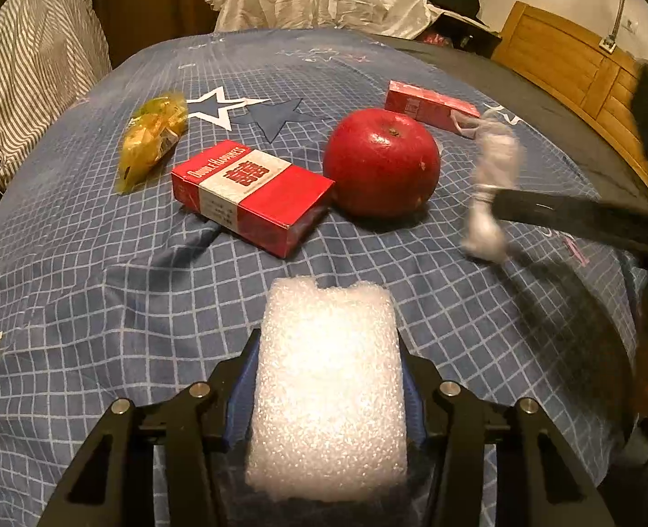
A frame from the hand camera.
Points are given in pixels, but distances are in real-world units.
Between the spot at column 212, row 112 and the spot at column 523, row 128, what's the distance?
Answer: 54.2 centimetres.
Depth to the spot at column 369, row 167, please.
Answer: 14.6 centimetres.
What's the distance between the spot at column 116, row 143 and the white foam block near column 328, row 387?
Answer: 31.4 centimetres.
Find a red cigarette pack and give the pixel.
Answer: column 251, row 196
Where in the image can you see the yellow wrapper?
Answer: column 153, row 137
